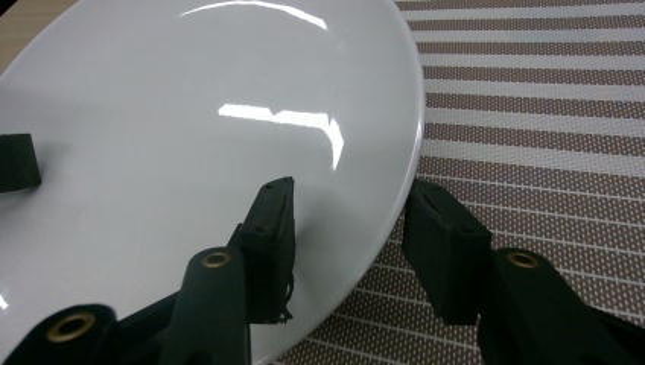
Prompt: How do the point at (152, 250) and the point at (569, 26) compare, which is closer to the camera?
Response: the point at (152, 250)

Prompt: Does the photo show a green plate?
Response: no

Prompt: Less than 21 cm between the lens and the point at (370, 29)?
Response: yes

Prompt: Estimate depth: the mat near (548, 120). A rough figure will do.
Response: 17 cm

